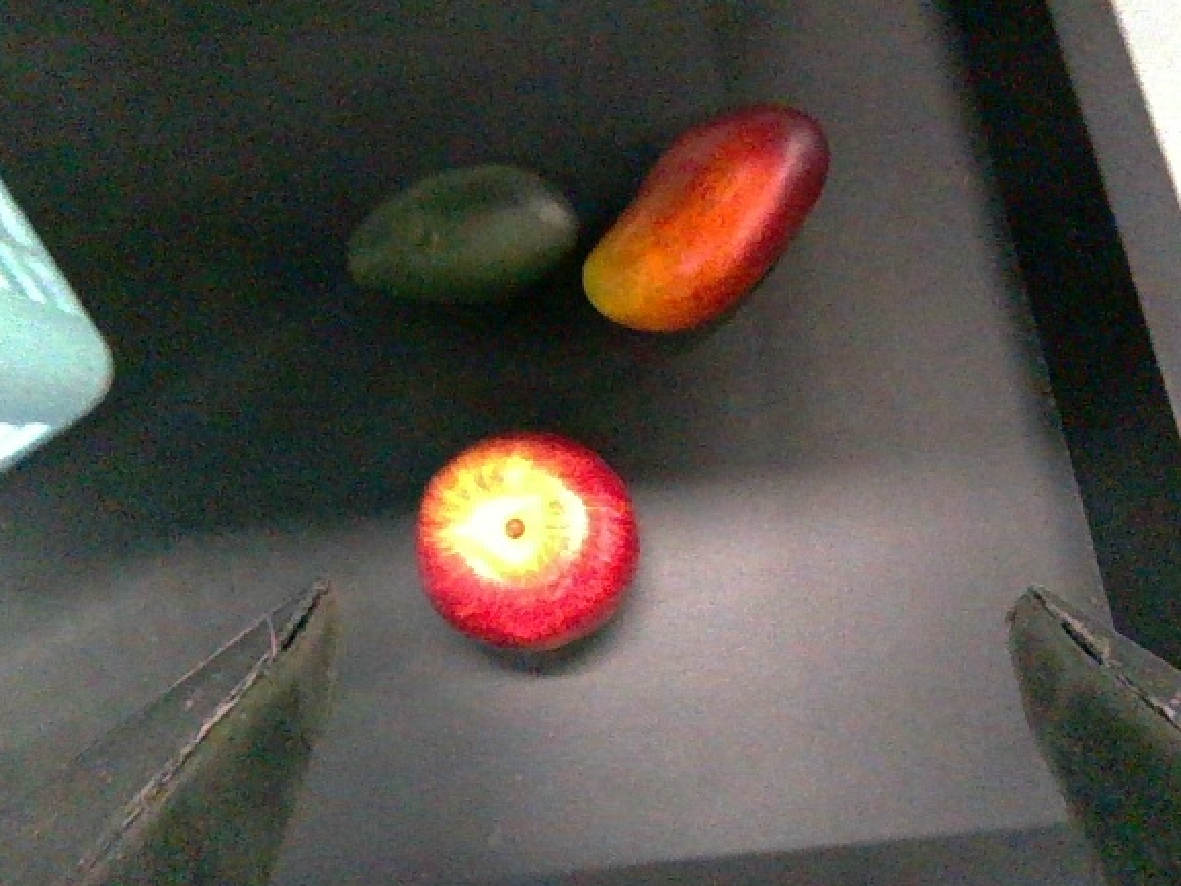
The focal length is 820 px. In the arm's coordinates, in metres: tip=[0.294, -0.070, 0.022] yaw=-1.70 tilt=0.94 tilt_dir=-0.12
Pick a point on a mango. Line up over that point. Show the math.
Mango: pixel (704, 216)
Spot straight below the gripper: (630, 729)
Gap right in the image ≈ 0.029 m
Gap up in the image ≈ 0.190 m
Image right, in the arm's axes = (cos(yaw), sin(yaw)) = (cos(-1.70), sin(-1.70)) = (-0.129, -0.992)
Image up, in the arm's axes = (-sin(yaw), cos(yaw)) = (0.992, -0.129)
Move = gap right × image right + gap up × image up = 0.029 × (-0.129, -0.992) + 0.190 × (0.992, -0.129) = (0.185, -0.053) m
New position = tip + move = (0.294, -0.070) + (0.185, -0.053) = (0.479, -0.123) m
Length of the move = √(0.185² + (-0.053)²) = 0.192 m
Lined up before moving (within 0.02 m)? 0.192 ≥ 0.02, so no
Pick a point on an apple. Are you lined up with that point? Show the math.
Apple: pixel (525, 540)
Spot straight below the gripper: (630, 729)
Gap right in the image ≈ -0.035 m
Gap up in the image ≈ 0.054 m
Image right, in the arm's axes = (cos(yaw), sin(yaw)) = (cos(-1.70), sin(-1.70)) = (-0.129, -0.992)
Image up, in the arm's axes = (-sin(yaw), cos(yaw)) = (0.992, -0.129)
Move = gap right × image right + gap up × image up = -0.035 × (-0.129, -0.992) + 0.054 × (0.992, -0.129) = (0.058, 0.028) m
New position = tip + move = (0.294, -0.070) + (0.058, 0.028) = (0.352, -0.042) m
Length of the move = √(0.058² + 0.028²) = 0.064 m
Lined up (within 0.02 m)? 0.064 ≥ 0.02, so no
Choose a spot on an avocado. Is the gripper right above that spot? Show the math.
Avocado: pixel (464, 236)
Spot straight below the gripper: (630, 729)
Gap right in the image ≈ -0.068 m
Gap up in the image ≈ 0.184 m
Image right, in the arm's axes = (cos(yaw), sin(yaw)) = (cos(-1.70), sin(-1.70)) = (-0.129, -0.992)
Image up, in the arm's axes = (-sin(yaw), cos(yaw)) = (0.992, -0.129)
Move = gap right × image right + gap up × image up = -0.068 × (-0.129, -0.992) + 0.184 × (0.992, -0.129) = (0.191, 0.044) m
New position = tip + move = (0.294, -0.070) + (0.191, 0.044) = (0.485, -0.026) m
Length of the move = √(0.191² + 0.044²) = 0.196 m
Lined up (within 0.02 m)? 0.196 ≥ 0.02, so no
